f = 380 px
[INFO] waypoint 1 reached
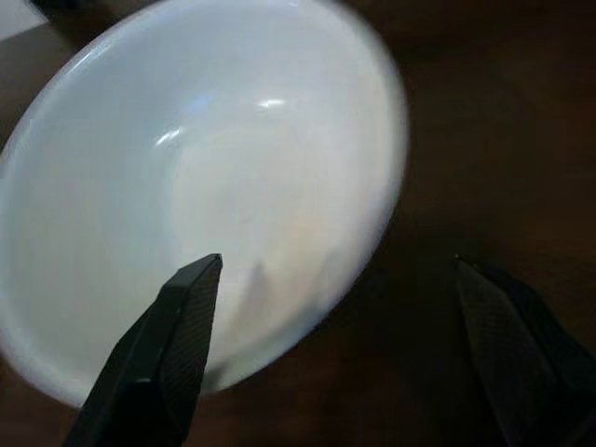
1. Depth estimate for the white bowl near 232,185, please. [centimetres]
16.8 cm
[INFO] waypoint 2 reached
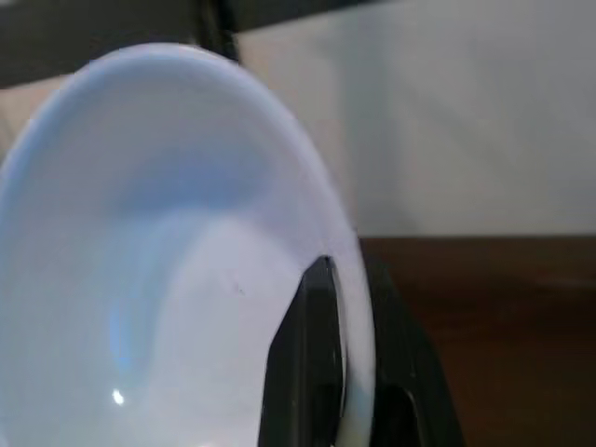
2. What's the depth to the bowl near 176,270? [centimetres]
13.7 cm
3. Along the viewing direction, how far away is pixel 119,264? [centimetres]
14.2 cm
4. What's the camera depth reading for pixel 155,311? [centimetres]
13.9 cm
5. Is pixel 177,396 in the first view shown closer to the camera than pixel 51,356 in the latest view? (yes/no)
yes
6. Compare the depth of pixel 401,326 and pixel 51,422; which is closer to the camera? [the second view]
pixel 401,326
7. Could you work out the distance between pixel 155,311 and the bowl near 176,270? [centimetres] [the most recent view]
1.8 cm
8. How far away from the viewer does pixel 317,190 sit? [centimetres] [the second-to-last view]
14.6 cm
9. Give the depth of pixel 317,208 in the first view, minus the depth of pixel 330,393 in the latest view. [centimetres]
7.9 cm
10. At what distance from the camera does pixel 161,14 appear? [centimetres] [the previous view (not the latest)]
17.1 cm
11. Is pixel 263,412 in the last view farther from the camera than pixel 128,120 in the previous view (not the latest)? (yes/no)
no
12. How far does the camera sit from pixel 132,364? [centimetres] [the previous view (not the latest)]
6.7 cm
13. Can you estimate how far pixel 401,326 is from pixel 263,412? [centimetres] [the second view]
3.0 cm
